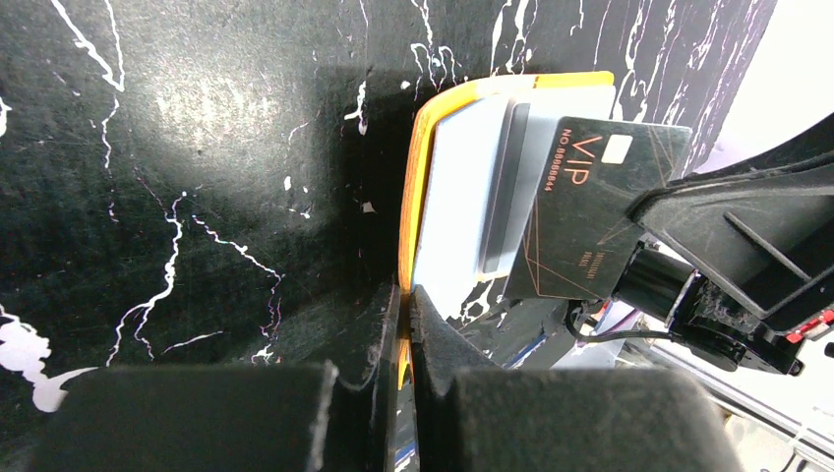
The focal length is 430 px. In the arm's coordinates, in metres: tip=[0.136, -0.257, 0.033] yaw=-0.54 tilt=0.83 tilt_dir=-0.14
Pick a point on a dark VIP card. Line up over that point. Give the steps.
Dark VIP card: at (615, 159)
Where the gripper would land: (365, 266)
Gap right in the picture ≈ 0.082 m
Gap up in the picture ≈ 0.034 m
Picture right, in the arm's axes = (cos(yaw), sin(yaw)) = (cos(-0.54), sin(-0.54)) = (0.858, -0.514)
Picture up, in the arm's axes = (-sin(yaw), cos(yaw)) = (0.514, 0.858)
Move = gap right * picture right + gap up * picture up = 0.082 * (0.858, -0.514) + 0.034 * (0.514, 0.858) = (0.088, -0.013) m
Target = tip + move = (0.136, -0.257) + (0.088, -0.013) = (0.224, -0.270) m
Length of the move = sqrt(0.088^2 + (-0.013)^2) = 0.089 m
Lined up before moving (within 0.02 m)? 0.089 >= 0.02, so no
